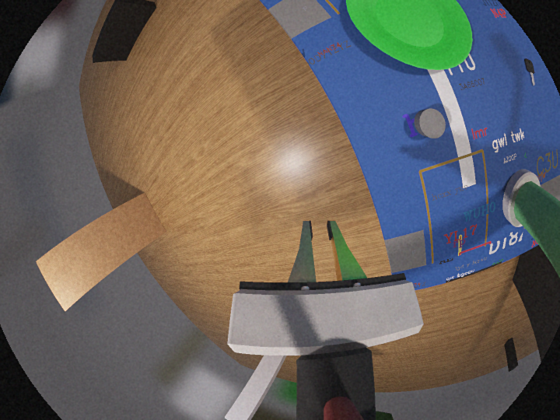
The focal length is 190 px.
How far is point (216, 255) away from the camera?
63.16 inches

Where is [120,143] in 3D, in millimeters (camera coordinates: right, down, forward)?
(-2009, -836, 1658)

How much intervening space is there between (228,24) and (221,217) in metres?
1.305

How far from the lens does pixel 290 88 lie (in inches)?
29.77

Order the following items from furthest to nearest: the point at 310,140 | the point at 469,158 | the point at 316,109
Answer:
1. the point at 310,140
2. the point at 316,109
3. the point at 469,158

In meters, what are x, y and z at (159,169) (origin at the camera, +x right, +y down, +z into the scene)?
(-1.107, -0.374, 1.450)

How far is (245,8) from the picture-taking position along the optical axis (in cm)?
58.8

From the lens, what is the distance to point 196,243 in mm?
1677

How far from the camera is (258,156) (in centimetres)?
99.3

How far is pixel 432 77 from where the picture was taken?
13.3 centimetres

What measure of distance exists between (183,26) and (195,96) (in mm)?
619

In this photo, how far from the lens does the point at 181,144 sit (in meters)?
1.196

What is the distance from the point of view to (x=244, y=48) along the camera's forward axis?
72.4cm

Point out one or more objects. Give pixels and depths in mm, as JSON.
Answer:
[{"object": "cap", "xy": [429, 123], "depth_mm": 147}]

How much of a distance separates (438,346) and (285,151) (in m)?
2.257

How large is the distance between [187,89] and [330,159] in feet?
3.368

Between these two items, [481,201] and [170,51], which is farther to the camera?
[170,51]
